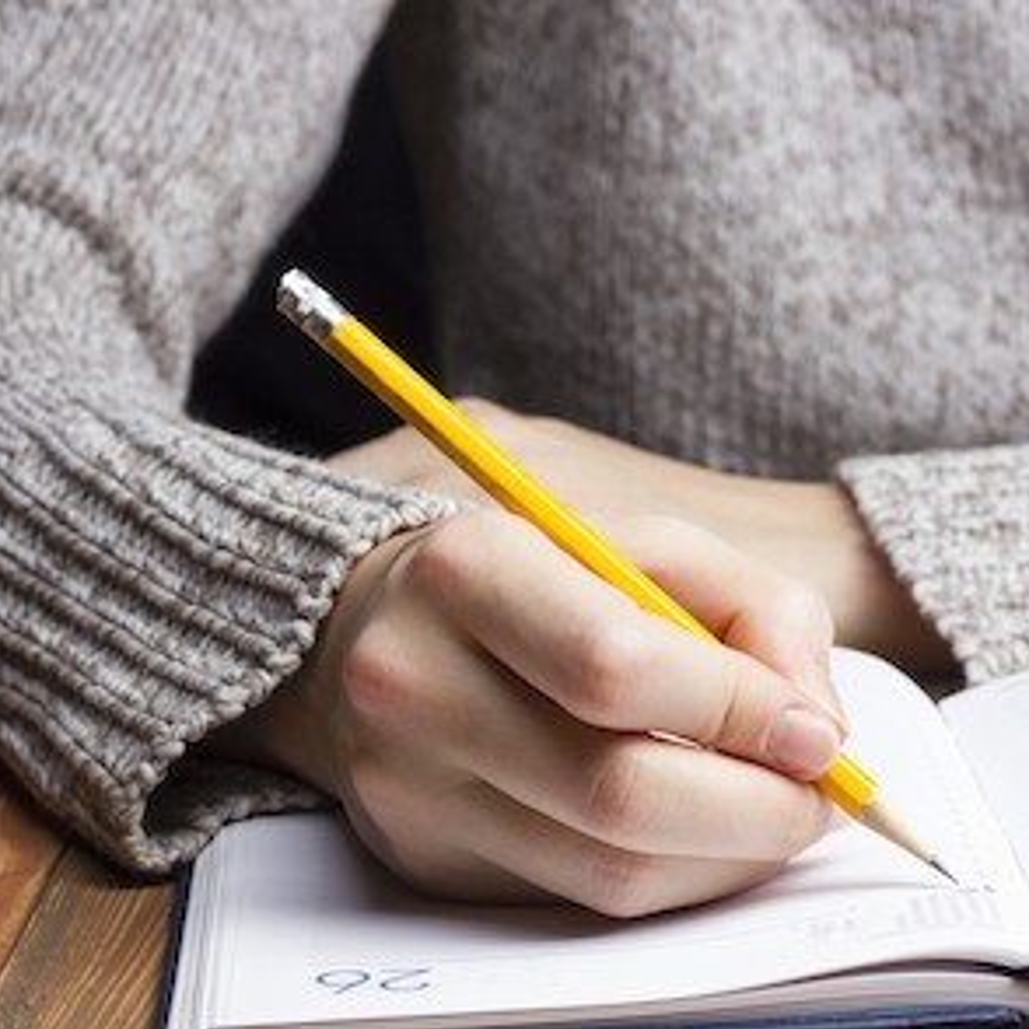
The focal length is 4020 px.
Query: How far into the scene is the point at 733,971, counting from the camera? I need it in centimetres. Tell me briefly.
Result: About 73.3 centimetres.
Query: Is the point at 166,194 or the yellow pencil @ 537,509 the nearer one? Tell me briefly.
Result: That would be the yellow pencil @ 537,509.
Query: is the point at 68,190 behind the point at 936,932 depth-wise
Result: yes
